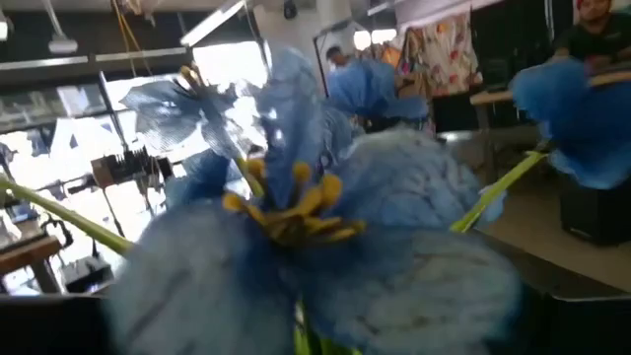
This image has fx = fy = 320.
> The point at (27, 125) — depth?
Approx. 374.9 centimetres
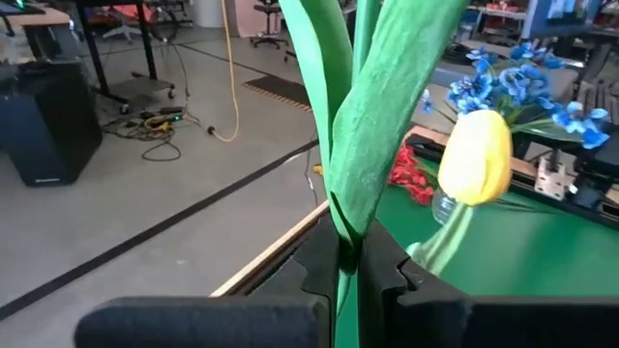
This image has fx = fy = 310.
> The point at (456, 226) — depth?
Approx. 19.6 centimetres
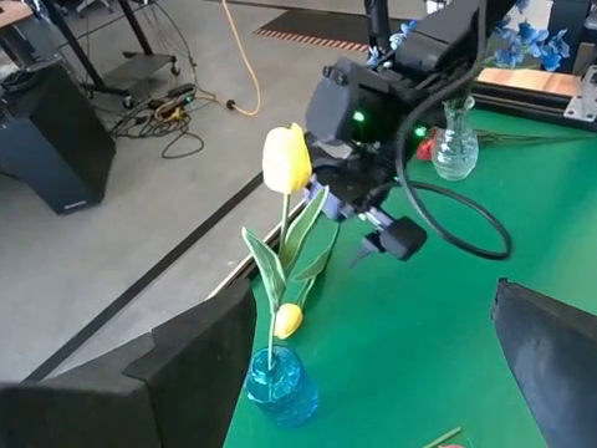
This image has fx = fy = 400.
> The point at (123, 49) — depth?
Approx. 382.3 centimetres
